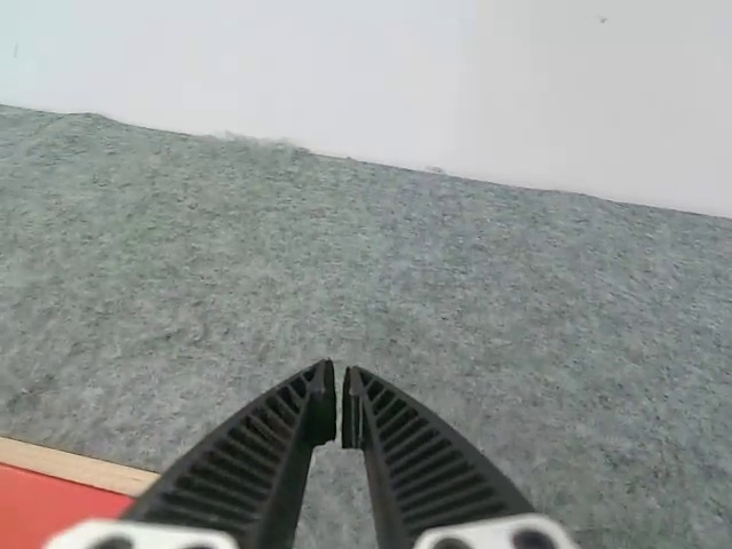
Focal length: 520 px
how far is it the white wall at (x=458, y=79) to pixel (x=383, y=103)
(Unit: centimeters) No need to be exact.
approximately 6 centimeters

Which sits further from the lens, pixel (x=383, y=164) or pixel (x=478, y=477)?
pixel (x=383, y=164)

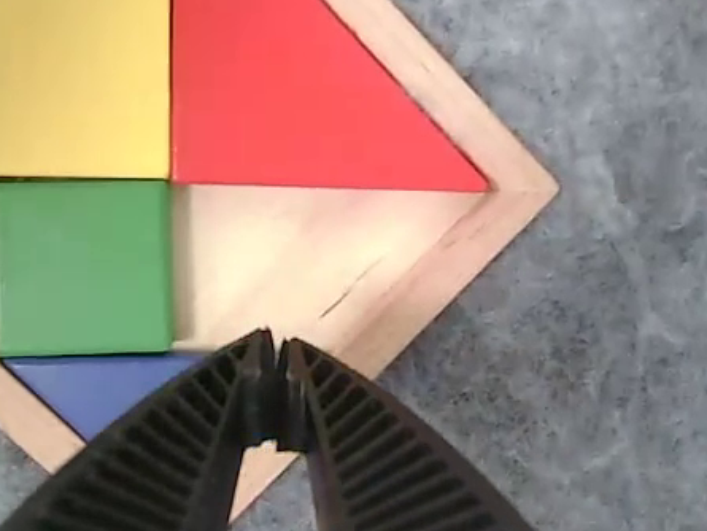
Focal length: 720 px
how far is it the tray at (x=518, y=194) to pixel (x=579, y=232)
(Unit: centimeters) No need to be exact.
approximately 2 centimeters

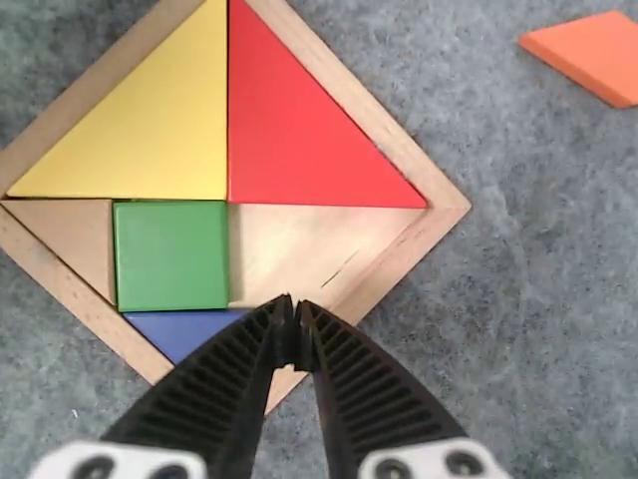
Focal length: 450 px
how far is it the orange parallelogram at (x=593, y=51) to the square wooden tray at (x=439, y=214)
(Unit: centimeters) No need to be exact.
approximately 8 centimeters

